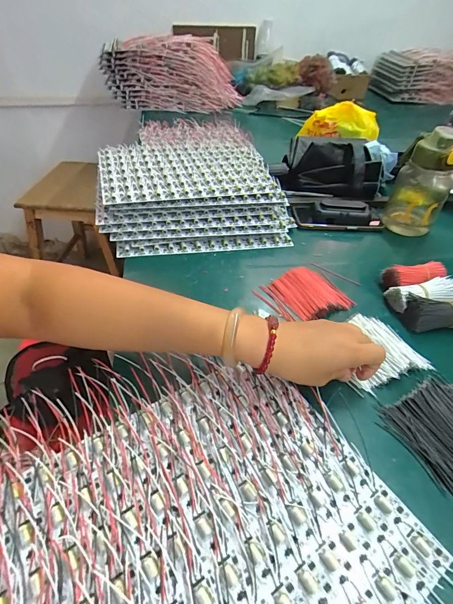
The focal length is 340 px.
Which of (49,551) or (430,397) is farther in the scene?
(430,397)

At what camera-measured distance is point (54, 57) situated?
3.848 ft

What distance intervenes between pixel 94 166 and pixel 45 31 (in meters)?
0.454

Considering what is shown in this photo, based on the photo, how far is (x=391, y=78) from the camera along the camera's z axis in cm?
114.7

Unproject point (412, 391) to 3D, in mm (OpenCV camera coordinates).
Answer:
(198, 95, 359)

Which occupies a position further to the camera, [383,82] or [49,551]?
[383,82]

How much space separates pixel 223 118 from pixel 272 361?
100.2 centimetres

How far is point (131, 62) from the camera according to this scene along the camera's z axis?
1.015 m

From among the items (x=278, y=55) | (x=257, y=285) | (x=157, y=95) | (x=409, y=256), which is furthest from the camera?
(x=278, y=55)

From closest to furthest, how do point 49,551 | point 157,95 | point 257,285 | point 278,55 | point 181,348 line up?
1. point 49,551
2. point 181,348
3. point 257,285
4. point 157,95
5. point 278,55

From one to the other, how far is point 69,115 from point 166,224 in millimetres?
1005

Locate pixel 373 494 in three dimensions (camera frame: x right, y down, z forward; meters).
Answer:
(0.127, 0.167, 0.293)

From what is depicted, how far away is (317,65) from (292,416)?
1.092m

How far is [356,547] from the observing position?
26.4 cm

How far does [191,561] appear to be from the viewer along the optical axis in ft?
0.818

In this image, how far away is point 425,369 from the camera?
1.281 ft

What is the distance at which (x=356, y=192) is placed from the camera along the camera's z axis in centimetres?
67.1

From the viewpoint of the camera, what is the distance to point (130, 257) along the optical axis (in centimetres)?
52.0

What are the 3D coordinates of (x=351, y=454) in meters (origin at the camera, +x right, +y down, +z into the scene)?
(0.117, 0.143, 0.316)

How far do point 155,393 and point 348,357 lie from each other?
19.7 centimetres

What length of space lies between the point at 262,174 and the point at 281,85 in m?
0.698

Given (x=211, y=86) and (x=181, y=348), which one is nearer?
(x=181, y=348)

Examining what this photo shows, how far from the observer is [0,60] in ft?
3.919
